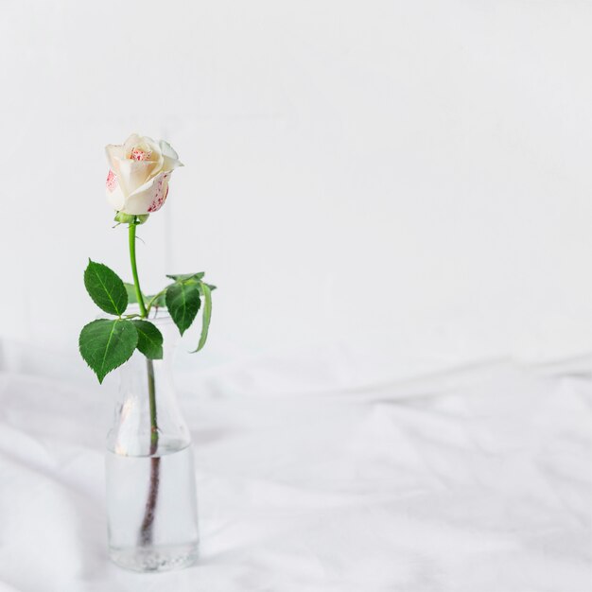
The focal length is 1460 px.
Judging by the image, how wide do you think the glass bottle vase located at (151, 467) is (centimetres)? ~6.4 cm
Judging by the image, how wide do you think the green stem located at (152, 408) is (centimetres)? ~0.5 cm
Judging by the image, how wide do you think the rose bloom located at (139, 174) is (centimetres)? ~5.4 cm
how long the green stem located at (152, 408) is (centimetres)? ~23.6 cm
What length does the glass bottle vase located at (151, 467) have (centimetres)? ~18.2 cm
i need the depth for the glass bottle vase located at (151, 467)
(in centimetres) ~105.7 cm
